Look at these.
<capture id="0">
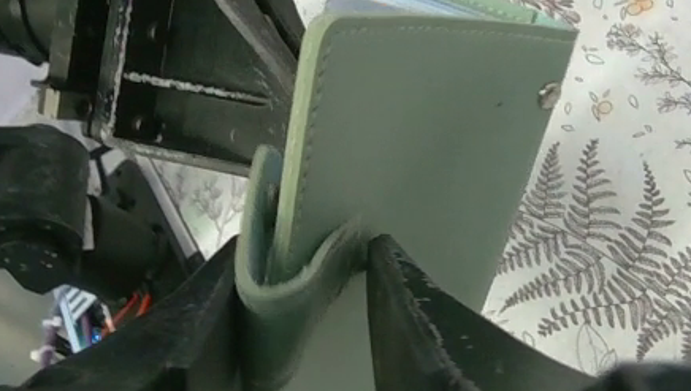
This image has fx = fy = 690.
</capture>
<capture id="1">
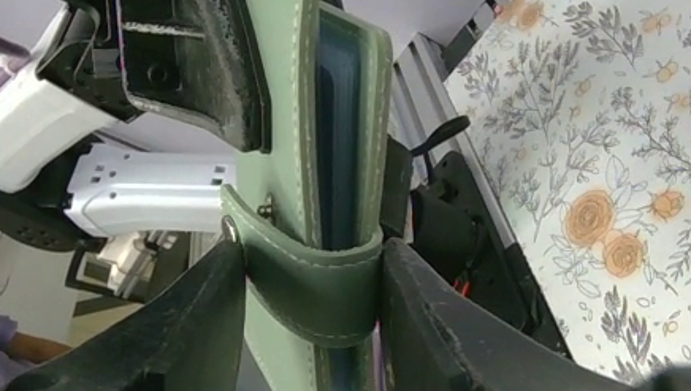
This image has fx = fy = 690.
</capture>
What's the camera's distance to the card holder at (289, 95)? 13.6cm
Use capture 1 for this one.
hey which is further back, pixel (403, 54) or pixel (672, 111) pixel (403, 54)
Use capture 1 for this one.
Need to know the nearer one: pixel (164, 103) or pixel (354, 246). pixel (354, 246)
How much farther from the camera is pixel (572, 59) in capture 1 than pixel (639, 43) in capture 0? 15.6cm
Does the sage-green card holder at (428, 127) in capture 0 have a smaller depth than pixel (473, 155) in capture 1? yes
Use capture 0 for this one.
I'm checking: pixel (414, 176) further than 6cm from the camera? yes
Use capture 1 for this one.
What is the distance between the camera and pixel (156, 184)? 49.7cm
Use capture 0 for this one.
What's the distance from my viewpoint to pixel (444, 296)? 10.6cm
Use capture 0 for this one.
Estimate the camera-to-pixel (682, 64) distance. 35.3cm
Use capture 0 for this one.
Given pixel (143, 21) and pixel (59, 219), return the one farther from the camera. pixel (59, 219)
